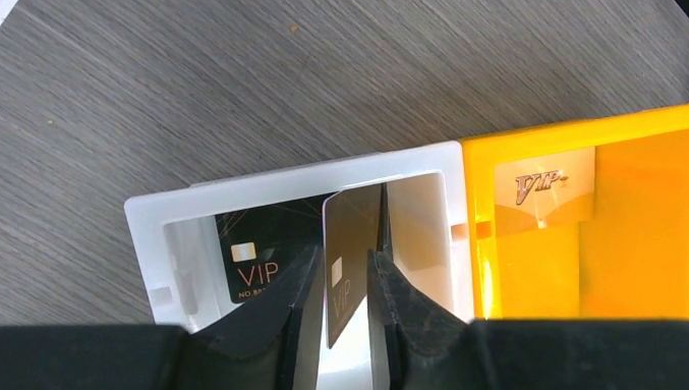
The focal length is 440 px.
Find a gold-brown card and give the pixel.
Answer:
(352, 238)

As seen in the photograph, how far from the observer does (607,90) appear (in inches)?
10.14

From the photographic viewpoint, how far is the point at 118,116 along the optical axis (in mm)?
210

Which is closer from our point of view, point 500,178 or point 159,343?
point 159,343

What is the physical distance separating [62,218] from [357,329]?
0.164 metres

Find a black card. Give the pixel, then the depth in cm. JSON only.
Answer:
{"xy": [250, 264], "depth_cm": 21.7}

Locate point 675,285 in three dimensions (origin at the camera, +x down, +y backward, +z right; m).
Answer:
(0.044, -0.210, 0.162)

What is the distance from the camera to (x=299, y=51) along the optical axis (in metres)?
0.221

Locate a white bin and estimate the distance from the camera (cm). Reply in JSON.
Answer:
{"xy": [156, 233], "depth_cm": 14.7}

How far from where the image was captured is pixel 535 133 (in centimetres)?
16.8

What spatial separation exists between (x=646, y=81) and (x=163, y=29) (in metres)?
0.273

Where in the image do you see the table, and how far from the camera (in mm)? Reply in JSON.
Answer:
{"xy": [225, 60], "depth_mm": 215}

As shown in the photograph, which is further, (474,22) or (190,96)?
(474,22)

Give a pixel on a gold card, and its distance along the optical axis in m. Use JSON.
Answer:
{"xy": [542, 182], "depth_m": 0.241}

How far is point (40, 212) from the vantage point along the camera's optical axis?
0.693 feet

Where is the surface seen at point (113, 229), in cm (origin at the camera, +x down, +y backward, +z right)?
(1.7, -21.9, -11.5)

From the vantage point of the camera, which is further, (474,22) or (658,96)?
(658,96)

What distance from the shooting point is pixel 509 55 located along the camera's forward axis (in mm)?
242

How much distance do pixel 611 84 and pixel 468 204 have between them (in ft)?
0.516

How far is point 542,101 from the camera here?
25.1 cm

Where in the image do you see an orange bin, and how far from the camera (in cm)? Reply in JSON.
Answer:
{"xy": [632, 264], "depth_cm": 23.3}

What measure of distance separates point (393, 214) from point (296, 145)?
0.061m

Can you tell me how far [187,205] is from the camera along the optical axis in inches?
5.80
